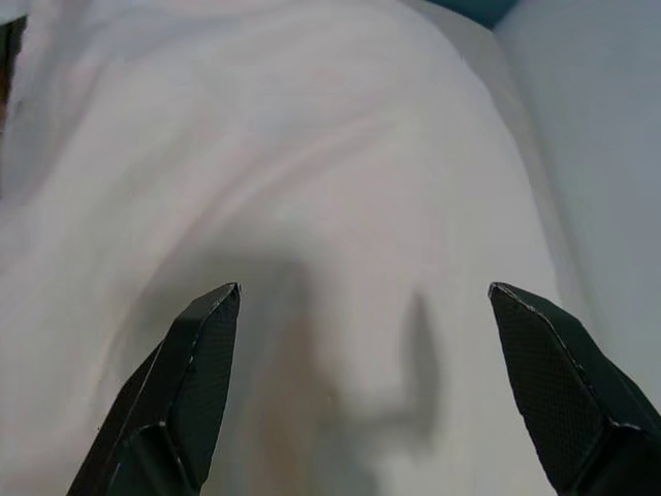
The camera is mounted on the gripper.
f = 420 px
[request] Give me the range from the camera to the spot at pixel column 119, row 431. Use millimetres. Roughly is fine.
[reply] From the lens, the spot at pixel column 119, row 431 is about 64 mm away.
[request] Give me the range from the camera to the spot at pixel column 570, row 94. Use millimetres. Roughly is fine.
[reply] From the lens, the spot at pixel column 570, row 94 is about 866 mm away.
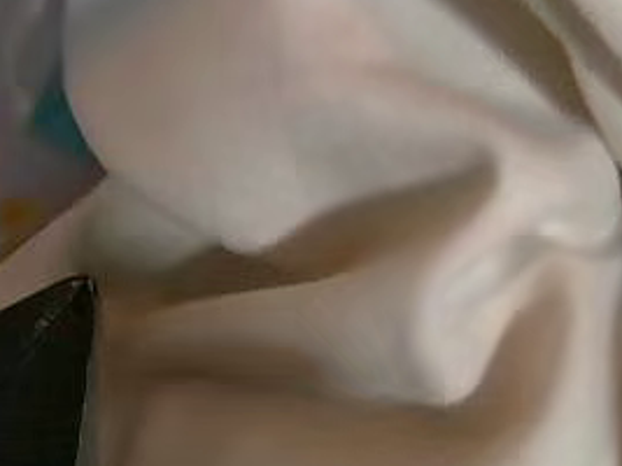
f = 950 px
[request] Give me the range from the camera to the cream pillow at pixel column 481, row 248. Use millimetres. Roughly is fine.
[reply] From the lens, the cream pillow at pixel column 481, row 248 is about 87 mm away.
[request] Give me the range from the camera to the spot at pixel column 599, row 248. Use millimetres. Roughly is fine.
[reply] From the lens, the spot at pixel column 599, row 248 is about 86 mm away.
